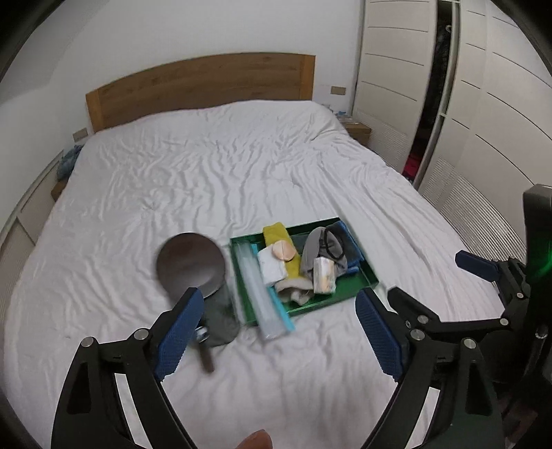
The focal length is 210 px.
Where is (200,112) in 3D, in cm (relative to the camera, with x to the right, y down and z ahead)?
(-46.4, -73.0, 107.8)

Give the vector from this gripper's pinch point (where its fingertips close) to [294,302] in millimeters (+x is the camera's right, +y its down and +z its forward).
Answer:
(34, 106, 280)

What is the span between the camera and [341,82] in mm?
1528

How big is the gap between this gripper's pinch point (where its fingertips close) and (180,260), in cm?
13.4

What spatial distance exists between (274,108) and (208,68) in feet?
2.142

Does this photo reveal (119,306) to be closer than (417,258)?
Yes

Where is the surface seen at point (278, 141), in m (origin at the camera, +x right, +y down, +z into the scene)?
(0.007, -0.433, 0.947)

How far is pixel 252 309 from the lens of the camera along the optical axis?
396mm

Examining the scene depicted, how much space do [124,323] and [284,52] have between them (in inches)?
72.86

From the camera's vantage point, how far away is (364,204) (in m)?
0.629

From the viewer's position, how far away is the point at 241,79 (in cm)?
127.0

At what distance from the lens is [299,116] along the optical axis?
1081 millimetres

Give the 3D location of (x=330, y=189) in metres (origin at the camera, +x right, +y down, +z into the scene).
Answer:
(0.174, -0.141, 0.672)

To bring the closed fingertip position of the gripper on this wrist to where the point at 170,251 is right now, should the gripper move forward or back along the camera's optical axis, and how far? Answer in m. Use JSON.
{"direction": "forward", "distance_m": 0.086}

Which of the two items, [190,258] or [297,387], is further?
[297,387]

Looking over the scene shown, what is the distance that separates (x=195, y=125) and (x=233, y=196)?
0.700 m

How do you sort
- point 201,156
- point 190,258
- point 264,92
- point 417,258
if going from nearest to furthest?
point 190,258 → point 417,258 → point 201,156 → point 264,92

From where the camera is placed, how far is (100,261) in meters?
0.436

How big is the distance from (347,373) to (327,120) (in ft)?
3.992

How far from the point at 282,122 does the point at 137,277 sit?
1023 millimetres

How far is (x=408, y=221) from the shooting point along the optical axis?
58.2 cm

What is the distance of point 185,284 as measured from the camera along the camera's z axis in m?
0.198

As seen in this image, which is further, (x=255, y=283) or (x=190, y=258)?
(x=255, y=283)

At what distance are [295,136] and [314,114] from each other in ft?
0.879

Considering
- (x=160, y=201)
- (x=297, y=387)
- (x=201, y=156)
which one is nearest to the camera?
(x=297, y=387)

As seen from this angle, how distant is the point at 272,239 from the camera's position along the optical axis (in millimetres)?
487

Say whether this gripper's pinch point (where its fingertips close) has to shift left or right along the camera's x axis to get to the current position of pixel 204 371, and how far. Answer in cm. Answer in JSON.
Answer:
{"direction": "left", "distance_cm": 12.9}
